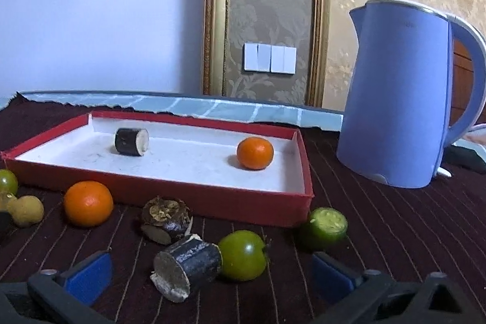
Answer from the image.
Find the true width of the dark cylindrical chunk. (in inches)
1.7
For the brown shrivelled fruit seen at (165, 217) and the blue kettle, which is farther from the camera?
blue kettle
For the small green fruit seen at (3, 181) and the dark cylindrical chunk, which is farther from the camera?
dark cylindrical chunk
Say the depth of the smaller orange. (in inches)
13.1
depth from camera for the red tray
(in inches)
9.8
Let's figure out how wide the smaller orange is. (in inches)
1.7
